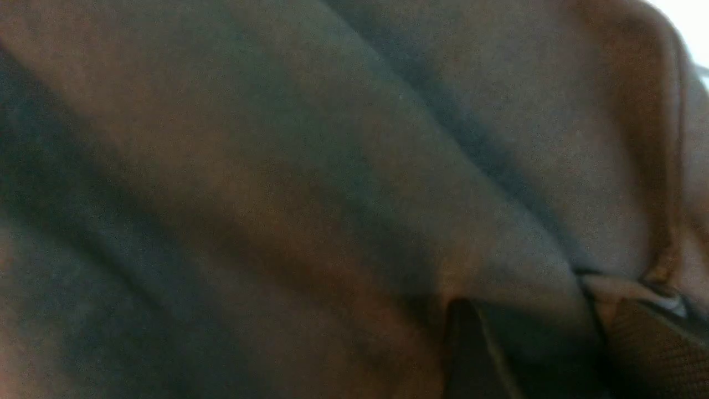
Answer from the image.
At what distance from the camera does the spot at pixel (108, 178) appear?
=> Approximately 4.8 in.
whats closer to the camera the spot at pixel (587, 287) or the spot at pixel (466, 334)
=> I'd say the spot at pixel (466, 334).
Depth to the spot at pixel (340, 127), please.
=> Depth: 4.8 in.
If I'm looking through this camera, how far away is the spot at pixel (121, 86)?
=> 4.9 in from the camera.
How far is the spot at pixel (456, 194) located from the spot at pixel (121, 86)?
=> About 3.4 in apart.
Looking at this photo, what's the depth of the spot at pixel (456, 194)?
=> I'd say 4.7 in.
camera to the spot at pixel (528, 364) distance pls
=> That's 4.6 in.
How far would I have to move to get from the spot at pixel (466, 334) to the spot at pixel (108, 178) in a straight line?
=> It's about 3.6 in.
